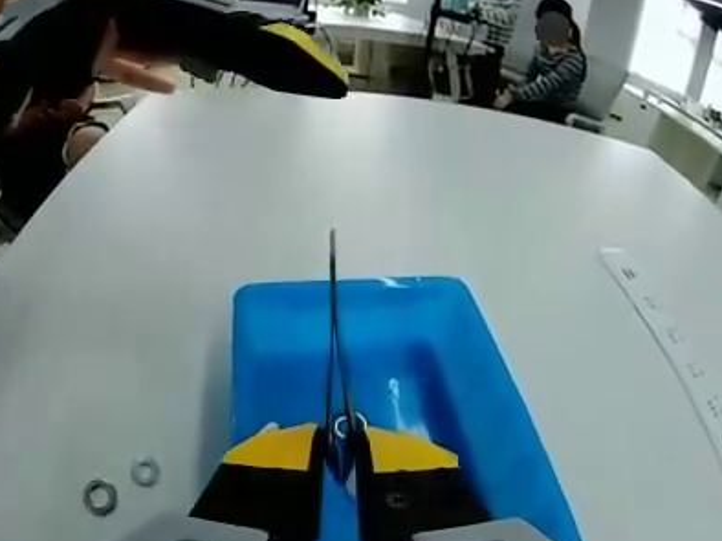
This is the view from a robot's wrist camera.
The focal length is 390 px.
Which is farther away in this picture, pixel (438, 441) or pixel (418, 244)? Pixel (418, 244).
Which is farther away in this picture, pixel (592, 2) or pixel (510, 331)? Pixel (592, 2).
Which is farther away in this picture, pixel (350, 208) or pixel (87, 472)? Pixel (350, 208).
